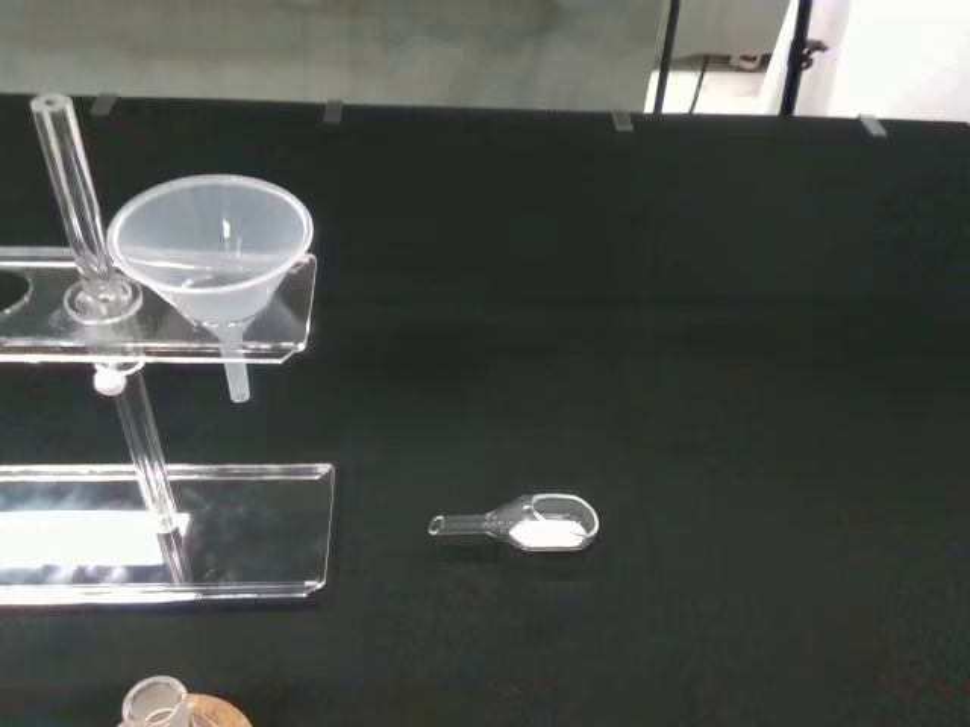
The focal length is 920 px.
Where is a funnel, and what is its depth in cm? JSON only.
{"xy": [214, 241], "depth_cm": 46.0}
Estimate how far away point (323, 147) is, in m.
0.924
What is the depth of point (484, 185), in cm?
89.6
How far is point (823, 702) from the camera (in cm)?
52.1
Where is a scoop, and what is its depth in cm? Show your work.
Position in the image: (525, 526)
Opposite edges: (429, 523), (599, 523)
Span in the image = 599 - 429 = 170 px
Actual span: about 10.8 cm
Depth = focal length * actual span / span in the image = 920 * 10.8 / 170 = 58.4 cm
